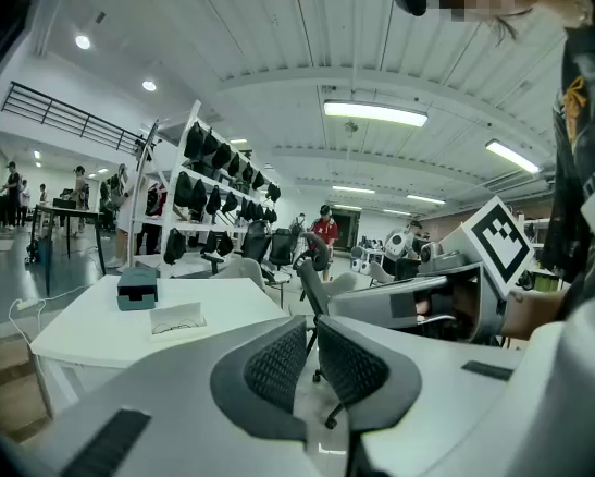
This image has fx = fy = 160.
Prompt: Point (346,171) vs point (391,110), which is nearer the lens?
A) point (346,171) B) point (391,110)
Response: B)

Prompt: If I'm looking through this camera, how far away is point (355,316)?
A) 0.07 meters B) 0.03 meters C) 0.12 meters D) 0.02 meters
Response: C)

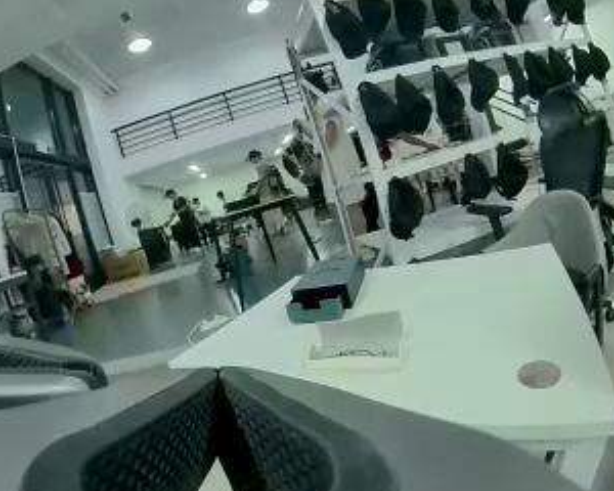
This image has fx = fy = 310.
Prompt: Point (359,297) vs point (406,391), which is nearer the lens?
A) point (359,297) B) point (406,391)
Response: B)

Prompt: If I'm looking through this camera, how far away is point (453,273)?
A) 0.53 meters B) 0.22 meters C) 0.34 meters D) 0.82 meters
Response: D)

